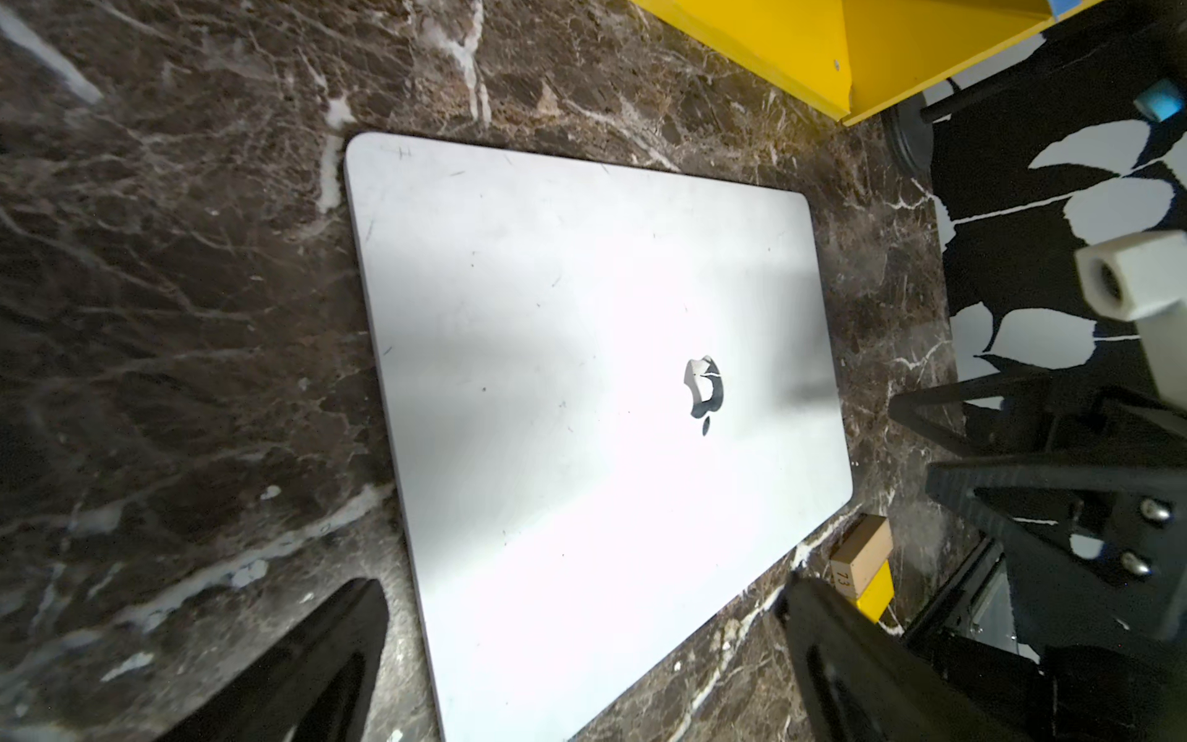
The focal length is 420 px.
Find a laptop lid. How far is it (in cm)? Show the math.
Location: (564, 334)
Edges: (572, 160), (651, 667)
Apparent size = sqrt((651 - 572)^2 + (667 - 160)^2) = 513 px
Actual size: about 22.1 cm
Depth = focal length * actual size / apparent size = 420 * 22.1 / 513 = 18.1 cm
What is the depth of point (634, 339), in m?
0.20
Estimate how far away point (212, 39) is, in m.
0.12
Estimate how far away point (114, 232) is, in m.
0.11
